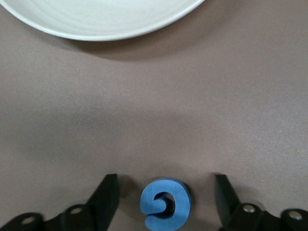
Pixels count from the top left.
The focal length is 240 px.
1. How wide does the blue curled letter at (165, 203) measure? Reply in plain English.
I'd say 3.2 centimeters.
